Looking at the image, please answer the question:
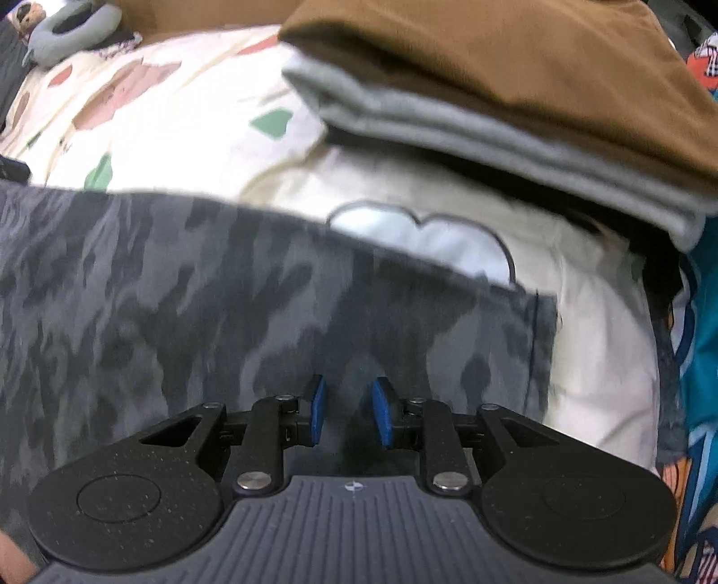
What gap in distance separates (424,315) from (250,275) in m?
0.080

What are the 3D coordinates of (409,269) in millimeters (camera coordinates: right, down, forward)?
(22, -16, 144)

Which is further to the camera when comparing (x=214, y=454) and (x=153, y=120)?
(x=153, y=120)

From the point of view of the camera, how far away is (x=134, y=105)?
289 mm

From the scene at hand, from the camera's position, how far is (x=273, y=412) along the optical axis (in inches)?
3.37

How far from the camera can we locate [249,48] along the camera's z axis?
1.061ft

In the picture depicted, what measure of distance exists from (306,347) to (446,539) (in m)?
0.105

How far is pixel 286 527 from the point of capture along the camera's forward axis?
0.145ft

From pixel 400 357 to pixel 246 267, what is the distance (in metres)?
0.081

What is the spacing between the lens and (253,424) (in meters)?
0.079

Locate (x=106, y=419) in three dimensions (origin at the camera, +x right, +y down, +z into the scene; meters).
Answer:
(-0.130, 0.059, 0.127)

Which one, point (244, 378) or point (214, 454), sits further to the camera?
point (244, 378)

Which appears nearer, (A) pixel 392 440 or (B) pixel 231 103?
(A) pixel 392 440

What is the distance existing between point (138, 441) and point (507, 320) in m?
0.144

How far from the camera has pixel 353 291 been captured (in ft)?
0.470

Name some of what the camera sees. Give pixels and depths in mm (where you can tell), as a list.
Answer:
- grey neck pillow (72, 32)
- grey camo garment (179, 287): 145 mm

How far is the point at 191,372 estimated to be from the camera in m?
0.136

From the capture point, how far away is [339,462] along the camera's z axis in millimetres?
127
